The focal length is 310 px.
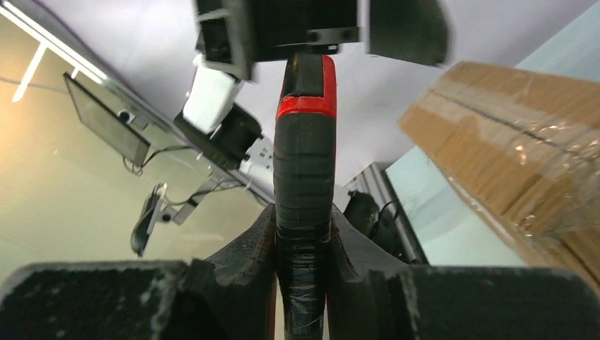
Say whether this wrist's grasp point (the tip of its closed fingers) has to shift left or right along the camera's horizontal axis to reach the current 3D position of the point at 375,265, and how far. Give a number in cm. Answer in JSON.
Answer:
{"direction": "right", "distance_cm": 1.8}

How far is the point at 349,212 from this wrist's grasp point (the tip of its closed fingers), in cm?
38.8

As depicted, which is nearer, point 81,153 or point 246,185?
point 246,185

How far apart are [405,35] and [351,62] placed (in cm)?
64.5

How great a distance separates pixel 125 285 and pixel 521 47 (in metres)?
0.920

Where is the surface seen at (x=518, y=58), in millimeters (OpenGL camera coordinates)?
(520, 269, -723)

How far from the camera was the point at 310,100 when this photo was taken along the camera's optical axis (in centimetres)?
8.0

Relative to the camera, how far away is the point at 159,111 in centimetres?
80.0

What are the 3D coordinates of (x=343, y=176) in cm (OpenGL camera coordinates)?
(12.1, -1.9, -90.3)

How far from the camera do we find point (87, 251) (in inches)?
50.51

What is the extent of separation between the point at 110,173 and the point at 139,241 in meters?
0.532

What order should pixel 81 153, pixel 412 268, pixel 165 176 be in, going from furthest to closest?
pixel 81 153
pixel 165 176
pixel 412 268

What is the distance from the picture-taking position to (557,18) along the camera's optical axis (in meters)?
0.682

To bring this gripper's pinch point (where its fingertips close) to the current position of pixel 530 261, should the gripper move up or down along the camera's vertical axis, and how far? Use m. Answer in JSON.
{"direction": "down", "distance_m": 0.090}

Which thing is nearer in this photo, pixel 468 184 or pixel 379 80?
pixel 468 184

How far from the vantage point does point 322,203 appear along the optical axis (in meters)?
0.086

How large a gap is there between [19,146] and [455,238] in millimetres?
1330

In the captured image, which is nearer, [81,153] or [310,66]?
[310,66]

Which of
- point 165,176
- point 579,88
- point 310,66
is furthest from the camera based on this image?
point 165,176

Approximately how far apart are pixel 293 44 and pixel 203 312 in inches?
6.28

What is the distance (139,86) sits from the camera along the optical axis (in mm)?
766

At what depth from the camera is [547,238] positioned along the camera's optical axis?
22.4cm

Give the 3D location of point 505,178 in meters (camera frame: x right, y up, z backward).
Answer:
(0.177, -0.007, -0.263)

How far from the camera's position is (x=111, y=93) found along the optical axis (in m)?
0.757

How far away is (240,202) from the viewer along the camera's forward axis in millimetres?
1217

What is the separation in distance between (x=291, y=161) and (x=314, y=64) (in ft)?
0.096

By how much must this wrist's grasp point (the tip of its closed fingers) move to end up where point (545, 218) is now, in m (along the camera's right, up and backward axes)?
(0.179, -0.017, -0.071)
